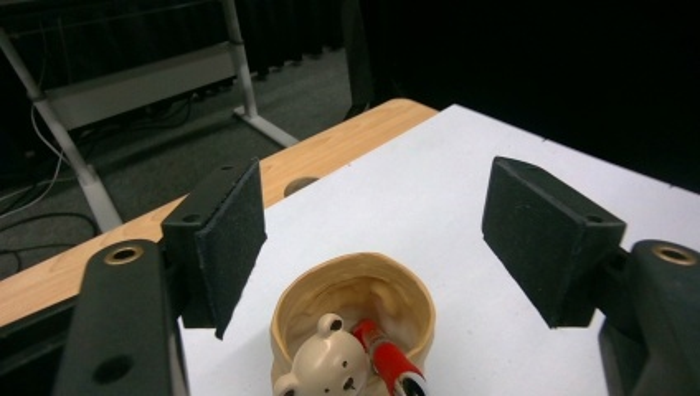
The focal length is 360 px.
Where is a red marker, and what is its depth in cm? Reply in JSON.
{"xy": [400, 373], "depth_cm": 10.6}
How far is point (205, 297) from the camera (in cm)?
7.9
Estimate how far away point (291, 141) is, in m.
1.63
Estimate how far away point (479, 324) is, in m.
0.24
